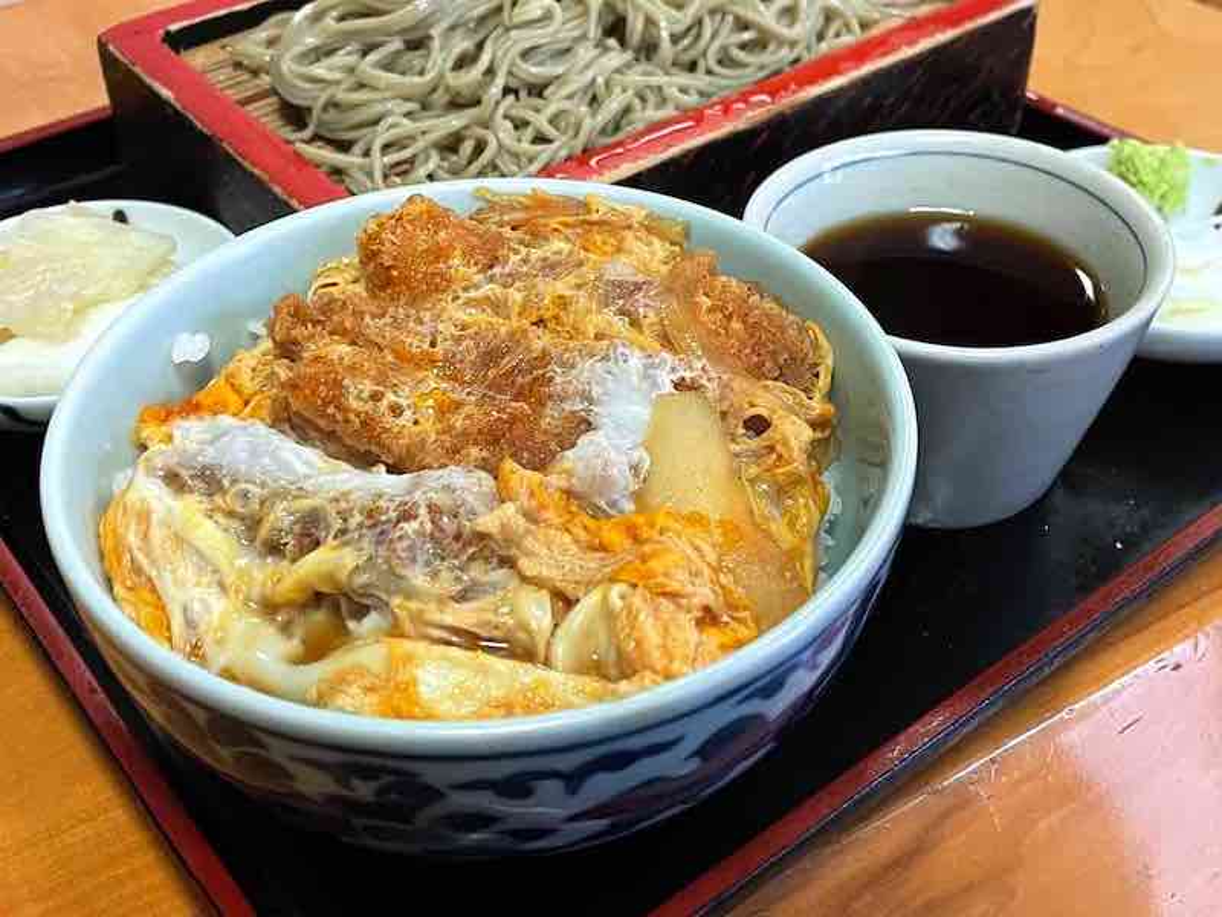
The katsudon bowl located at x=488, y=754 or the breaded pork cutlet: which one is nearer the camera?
the katsudon bowl
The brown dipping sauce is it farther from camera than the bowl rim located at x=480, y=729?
yes
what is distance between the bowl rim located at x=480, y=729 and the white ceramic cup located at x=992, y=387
15.1 cm
